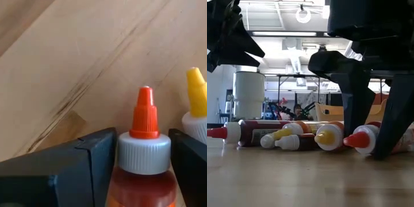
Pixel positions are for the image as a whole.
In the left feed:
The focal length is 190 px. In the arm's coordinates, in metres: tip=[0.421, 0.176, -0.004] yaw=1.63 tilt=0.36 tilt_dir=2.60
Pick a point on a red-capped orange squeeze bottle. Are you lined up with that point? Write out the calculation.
Red-capped orange squeeze bottle: pixel (143, 158)
Going straight down, the gripper lands at: (144, 135)
Gap right in the picture ≈ -0.009 m
Gap up in the picture ≈ -0.002 m
Picture right, in the arm's axes = (cos(yaw), sin(yaw)) = (cos(1.63), sin(1.63)) = (-0.059, 0.998)
Picture up, in the arm's axes = (-sin(yaw), cos(yaw)) = (-0.998, -0.059)
Move = gap right · picture right + gap up · picture up = -0.009 · (-0.059, 0.998) + (-0.002) · (-0.998, -0.059) = (0.003, -0.009) m
Target = tip + move = (0.421, 0.176) + (0.003, -0.009) = (0.424, 0.167) m
Distance to move = √(0.003² + (-0.009)²) = 0.009 m
Lined up (within 0.02 m)? 0.009 < 0.02, so yes
